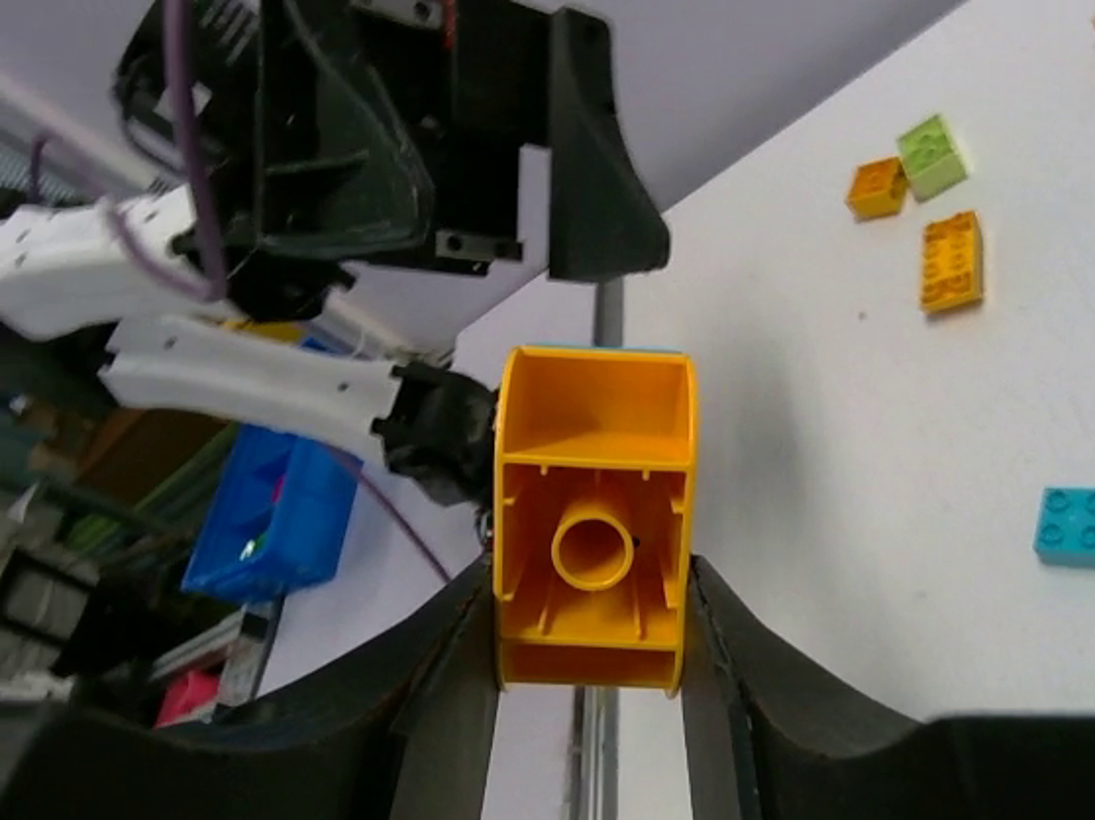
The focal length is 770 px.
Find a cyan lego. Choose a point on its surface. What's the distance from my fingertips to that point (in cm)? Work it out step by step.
Where the fingertips would meet: pixel (595, 568), depth ≈ 14.9 cm
Cyan lego: pixel (1084, 520), depth ≈ 33.4 cm
Forward = object depth - fingertip depth = 33.4 - 14.9 = 18.5 cm
Right of the fingertips ≈ 20.6 cm
Down from the fingertips ≈ 0.0 cm
Straight-line distance = √(forward² + right² + down²) = √(18.5² + 20.6² + 0.0²) = 27.7 cm
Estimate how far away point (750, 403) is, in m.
0.536
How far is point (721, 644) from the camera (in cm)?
9.7
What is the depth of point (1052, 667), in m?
0.334
